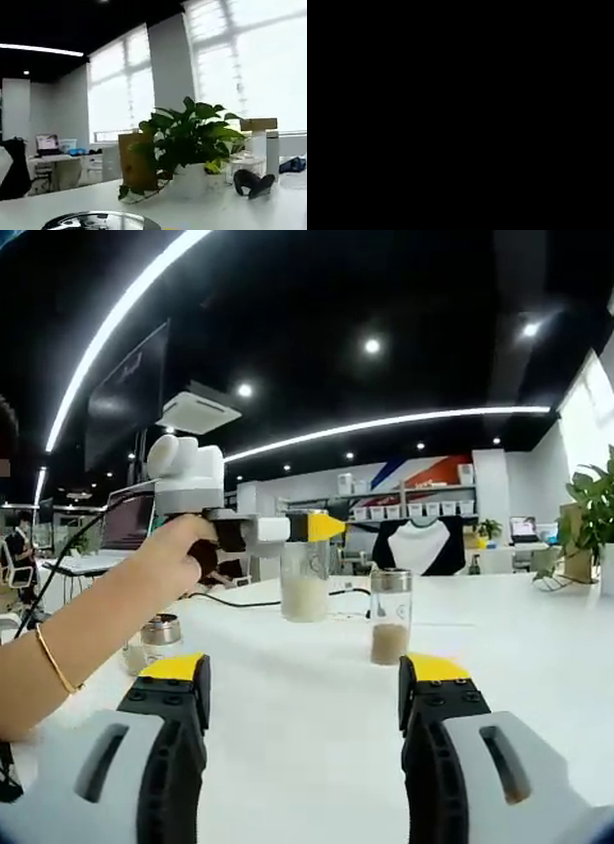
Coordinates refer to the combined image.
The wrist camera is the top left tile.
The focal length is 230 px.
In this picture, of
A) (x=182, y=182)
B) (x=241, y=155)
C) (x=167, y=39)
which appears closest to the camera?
(x=182, y=182)

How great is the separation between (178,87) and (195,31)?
751 mm

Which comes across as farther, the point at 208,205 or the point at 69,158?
the point at 69,158

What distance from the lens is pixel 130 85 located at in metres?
3.438

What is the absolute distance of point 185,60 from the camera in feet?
8.902

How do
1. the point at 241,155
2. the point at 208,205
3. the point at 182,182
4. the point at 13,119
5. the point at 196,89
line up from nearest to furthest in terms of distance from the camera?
the point at 208,205 < the point at 182,182 < the point at 241,155 < the point at 196,89 < the point at 13,119

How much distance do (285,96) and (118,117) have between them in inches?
99.18

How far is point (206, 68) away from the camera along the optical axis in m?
2.574

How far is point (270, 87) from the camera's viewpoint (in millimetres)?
2066

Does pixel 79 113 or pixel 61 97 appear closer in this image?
pixel 79 113

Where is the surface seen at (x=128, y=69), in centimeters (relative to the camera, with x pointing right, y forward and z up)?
(-37.7, 347.6, 71.4)

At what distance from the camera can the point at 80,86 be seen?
4.373 metres

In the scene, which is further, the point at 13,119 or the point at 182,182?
the point at 13,119

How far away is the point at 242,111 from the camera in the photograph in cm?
228.0

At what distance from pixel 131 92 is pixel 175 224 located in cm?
297.3

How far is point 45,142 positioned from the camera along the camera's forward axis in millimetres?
2883

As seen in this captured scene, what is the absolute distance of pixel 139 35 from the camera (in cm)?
331.8

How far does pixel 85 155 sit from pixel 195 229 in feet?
8.944

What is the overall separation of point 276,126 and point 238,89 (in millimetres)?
808

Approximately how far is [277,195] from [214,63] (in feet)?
6.651

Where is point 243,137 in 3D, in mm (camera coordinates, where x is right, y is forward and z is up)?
(317, 736, -72)

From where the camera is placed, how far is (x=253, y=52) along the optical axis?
2.174 metres

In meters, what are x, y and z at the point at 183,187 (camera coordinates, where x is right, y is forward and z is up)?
(0.115, 0.768, -0.255)
